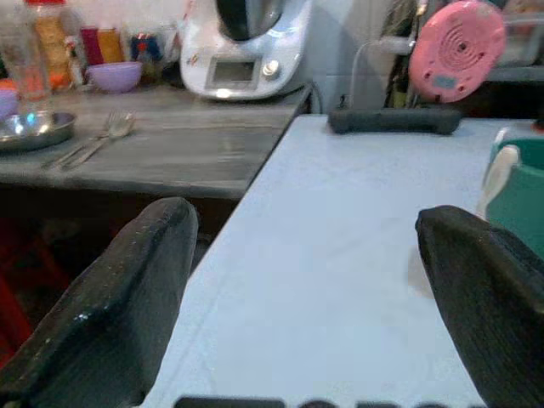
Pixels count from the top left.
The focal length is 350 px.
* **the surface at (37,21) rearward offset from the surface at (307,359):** 798 millimetres
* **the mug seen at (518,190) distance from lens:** 194 millimetres
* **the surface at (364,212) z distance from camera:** 336 millimetres
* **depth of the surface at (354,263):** 267 millimetres
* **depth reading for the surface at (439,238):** 89 millimetres
